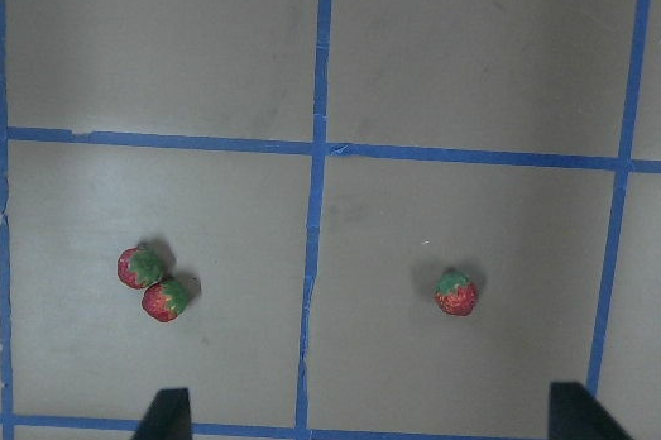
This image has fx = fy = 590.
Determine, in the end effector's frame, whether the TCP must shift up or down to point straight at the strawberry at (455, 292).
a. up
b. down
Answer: b
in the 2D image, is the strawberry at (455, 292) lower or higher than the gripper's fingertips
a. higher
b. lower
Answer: a
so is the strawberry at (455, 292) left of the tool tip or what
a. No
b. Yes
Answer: a
